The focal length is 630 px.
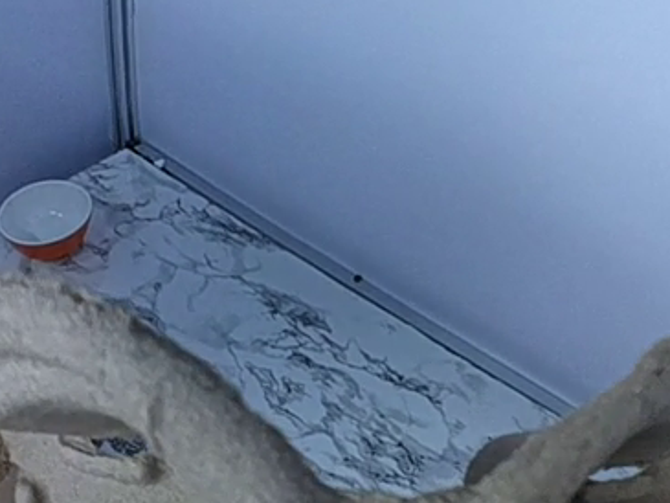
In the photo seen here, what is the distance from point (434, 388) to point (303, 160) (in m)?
0.300

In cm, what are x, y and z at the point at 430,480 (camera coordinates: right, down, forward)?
(8.8, 21.3, 56.1)

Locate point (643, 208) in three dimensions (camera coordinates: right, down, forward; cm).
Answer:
(26.6, -3.7, 50.2)

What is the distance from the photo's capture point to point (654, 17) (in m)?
0.421

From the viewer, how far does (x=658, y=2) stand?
0.414 metres

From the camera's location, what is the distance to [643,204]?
500 millimetres

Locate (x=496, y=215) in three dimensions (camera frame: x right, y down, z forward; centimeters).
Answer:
(15.8, -3.5, 60.6)

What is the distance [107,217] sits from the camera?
78.1 cm

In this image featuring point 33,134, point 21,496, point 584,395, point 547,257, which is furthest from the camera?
point 33,134

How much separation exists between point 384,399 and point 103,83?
0.608m

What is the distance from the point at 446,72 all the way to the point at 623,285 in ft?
0.848

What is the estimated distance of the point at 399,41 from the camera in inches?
22.87

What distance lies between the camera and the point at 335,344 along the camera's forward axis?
0.673m

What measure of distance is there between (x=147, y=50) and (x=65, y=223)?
0.907ft

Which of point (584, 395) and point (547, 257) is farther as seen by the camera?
point (584, 395)

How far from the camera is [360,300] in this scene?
0.727m

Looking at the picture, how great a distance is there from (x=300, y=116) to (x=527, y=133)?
0.904ft

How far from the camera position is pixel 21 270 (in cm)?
69.2

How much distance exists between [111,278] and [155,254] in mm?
63

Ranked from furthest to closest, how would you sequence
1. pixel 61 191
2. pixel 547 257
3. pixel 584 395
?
1. pixel 61 191
2. pixel 584 395
3. pixel 547 257

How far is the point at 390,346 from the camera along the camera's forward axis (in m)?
0.679

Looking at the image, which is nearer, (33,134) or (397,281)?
(397,281)

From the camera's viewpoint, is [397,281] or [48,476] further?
[397,281]
